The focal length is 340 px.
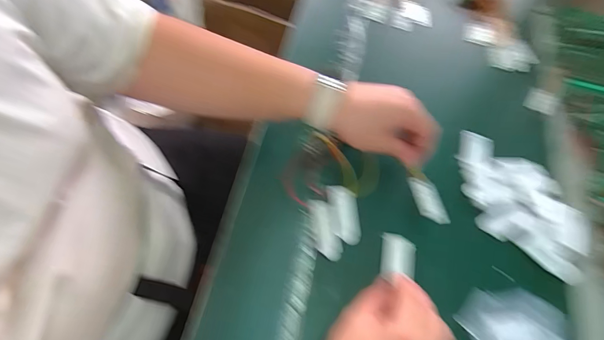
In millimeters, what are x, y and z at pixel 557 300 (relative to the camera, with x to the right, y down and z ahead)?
(277, 141, 381)

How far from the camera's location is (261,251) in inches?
14.78

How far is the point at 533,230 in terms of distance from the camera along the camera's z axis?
408 mm

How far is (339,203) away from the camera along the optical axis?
398 mm

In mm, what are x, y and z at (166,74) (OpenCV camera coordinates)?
(-142, -100, 355)

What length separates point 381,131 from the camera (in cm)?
36.6

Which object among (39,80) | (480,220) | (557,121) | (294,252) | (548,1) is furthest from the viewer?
(548,1)

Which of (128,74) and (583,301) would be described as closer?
(128,74)

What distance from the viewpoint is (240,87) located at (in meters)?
0.36

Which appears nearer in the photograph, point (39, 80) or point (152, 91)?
point (39, 80)

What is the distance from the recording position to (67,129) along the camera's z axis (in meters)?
0.25

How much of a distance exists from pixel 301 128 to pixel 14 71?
0.929 ft

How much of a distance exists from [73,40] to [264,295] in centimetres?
28.9

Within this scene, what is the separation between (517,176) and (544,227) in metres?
0.07

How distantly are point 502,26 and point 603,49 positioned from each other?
5.70 inches

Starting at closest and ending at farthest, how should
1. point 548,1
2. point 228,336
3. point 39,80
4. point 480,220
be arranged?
point 39,80, point 228,336, point 480,220, point 548,1

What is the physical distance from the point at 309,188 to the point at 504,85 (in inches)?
14.55

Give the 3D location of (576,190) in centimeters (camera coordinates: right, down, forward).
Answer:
(35.2, 2.6, 45.2)

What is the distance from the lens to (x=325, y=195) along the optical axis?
0.40 meters

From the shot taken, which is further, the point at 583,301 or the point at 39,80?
the point at 583,301

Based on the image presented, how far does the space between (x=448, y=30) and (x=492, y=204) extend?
312 millimetres

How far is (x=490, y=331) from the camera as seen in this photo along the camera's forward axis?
35.9cm

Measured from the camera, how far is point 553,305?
37.9 cm
